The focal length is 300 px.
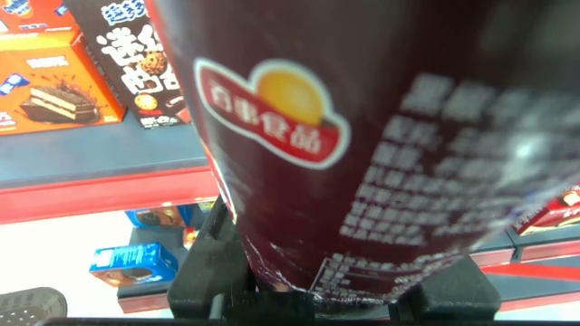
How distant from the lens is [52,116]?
331 millimetres

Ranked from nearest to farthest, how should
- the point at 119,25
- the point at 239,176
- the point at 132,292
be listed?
1. the point at 239,176
2. the point at 119,25
3. the point at 132,292

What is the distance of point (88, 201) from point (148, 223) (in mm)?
391

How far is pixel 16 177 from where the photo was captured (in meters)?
0.305

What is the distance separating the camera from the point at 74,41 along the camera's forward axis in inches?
10.94

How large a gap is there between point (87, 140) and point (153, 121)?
7.9 centimetres

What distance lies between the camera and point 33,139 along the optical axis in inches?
13.31

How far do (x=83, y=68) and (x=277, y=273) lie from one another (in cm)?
31.6

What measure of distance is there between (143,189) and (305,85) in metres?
0.321

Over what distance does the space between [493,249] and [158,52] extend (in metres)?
0.729

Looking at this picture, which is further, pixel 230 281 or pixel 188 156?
pixel 188 156

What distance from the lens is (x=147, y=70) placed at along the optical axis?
279mm

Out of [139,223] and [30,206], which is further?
[139,223]

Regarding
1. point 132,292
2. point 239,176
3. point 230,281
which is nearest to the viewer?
point 239,176

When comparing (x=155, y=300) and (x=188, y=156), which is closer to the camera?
(x=188, y=156)

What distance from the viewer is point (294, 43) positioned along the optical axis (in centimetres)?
2.9

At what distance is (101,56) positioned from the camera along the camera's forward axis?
267 millimetres

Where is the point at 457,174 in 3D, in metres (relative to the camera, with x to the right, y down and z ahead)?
(0.020, 0.001, 0.036)

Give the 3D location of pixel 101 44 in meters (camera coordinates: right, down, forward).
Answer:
(-0.158, -0.104, 0.258)

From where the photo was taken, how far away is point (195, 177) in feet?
1.021

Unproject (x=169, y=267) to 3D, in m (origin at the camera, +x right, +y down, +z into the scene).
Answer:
(-0.233, 0.202, 0.595)

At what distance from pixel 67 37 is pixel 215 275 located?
0.311m

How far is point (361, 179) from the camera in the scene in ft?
0.125
